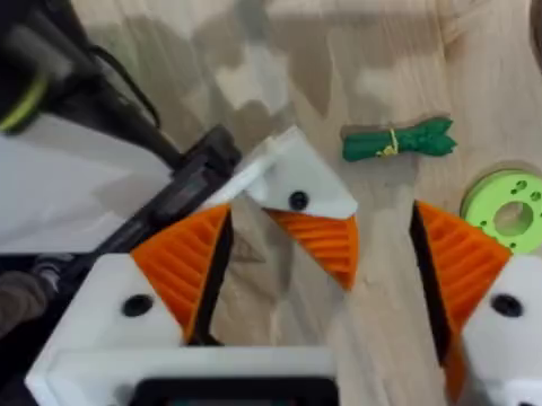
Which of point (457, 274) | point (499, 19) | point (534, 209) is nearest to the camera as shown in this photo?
point (457, 274)

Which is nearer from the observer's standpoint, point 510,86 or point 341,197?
point 341,197

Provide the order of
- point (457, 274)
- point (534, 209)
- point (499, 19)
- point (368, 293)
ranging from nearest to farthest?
point (457, 274) → point (499, 19) → point (534, 209) → point (368, 293)

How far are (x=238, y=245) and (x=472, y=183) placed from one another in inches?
9.44

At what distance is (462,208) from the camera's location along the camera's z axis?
0.388m

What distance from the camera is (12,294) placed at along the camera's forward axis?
1293mm

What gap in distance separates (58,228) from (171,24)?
0.793ft

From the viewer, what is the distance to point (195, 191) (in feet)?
0.655

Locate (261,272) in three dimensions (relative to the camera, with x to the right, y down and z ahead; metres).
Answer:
(-0.009, 0.073, 0.439)

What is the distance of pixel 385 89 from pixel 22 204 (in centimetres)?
29.8

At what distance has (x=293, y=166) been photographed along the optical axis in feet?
0.686

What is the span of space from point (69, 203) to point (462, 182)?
341 millimetres

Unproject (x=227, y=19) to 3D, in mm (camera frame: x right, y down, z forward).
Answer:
(-36, -154, 348)

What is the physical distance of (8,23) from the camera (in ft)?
0.291

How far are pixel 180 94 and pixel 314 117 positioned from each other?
122 millimetres

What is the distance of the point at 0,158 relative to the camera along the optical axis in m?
0.125

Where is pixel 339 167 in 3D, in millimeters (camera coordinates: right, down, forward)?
(65, -34, 389)

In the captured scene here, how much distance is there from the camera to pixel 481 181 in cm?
37.3

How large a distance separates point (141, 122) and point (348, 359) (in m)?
0.371

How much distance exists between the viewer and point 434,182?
0.386m

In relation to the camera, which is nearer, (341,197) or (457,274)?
(457,274)

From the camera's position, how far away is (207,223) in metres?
0.167

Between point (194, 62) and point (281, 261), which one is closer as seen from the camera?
point (194, 62)
